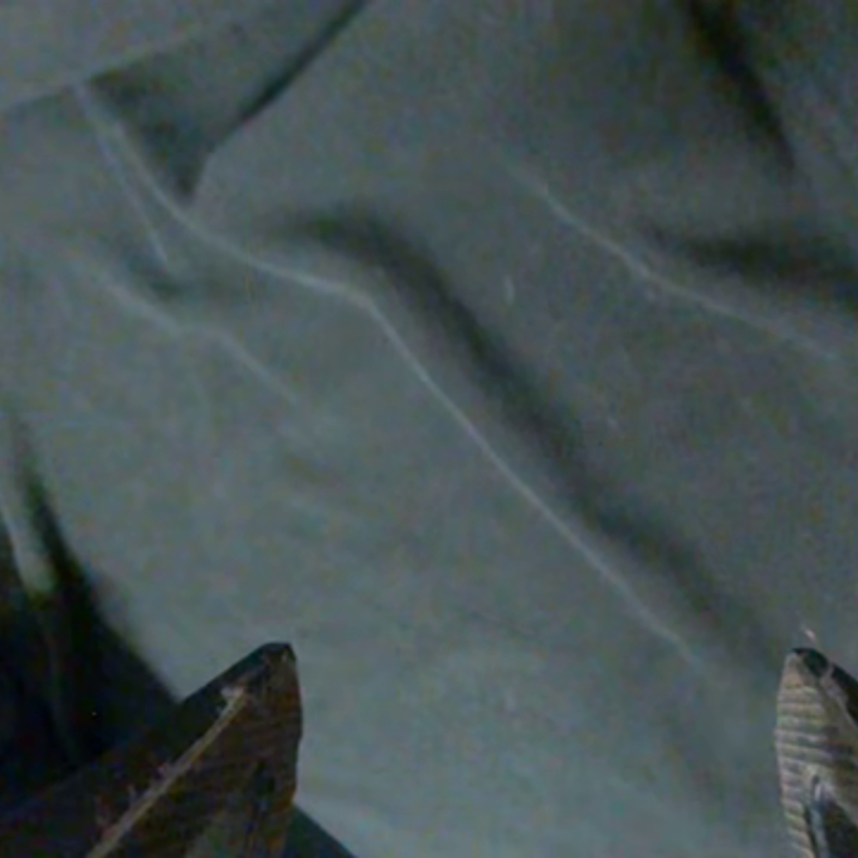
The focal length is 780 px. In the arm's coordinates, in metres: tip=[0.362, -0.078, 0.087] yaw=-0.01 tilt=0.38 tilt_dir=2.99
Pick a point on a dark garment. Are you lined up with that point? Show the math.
Dark garment: at (535, 344)
Spot straight below the gripper: (700, 431)
Error right in the image ≈ -0.042 m
Error up in the image ≈ 0.017 m
Image right, in the arm's axes = (cos(yaw), sin(yaw)) = (cos(-0.01), sin(-0.01)) = (1.000, -0.010)
Image up, in the arm's axes = (-sin(yaw), cos(yaw)) = (0.010, 1.000)
Move = error right · image right + error up · image up = -0.042 · (1.000, -0.010) + 0.017 · (0.010, 1.000) = (-0.042, 0.017) m
Target = tip + move = (0.362, -0.078) + (-0.042, 0.017) = (0.320, -0.061) m
Distance to move = √((-0.042)² + 0.017²) = 0.045 m
Lined up (within 0.02 m)? 0.045 ≥ 0.02, so no
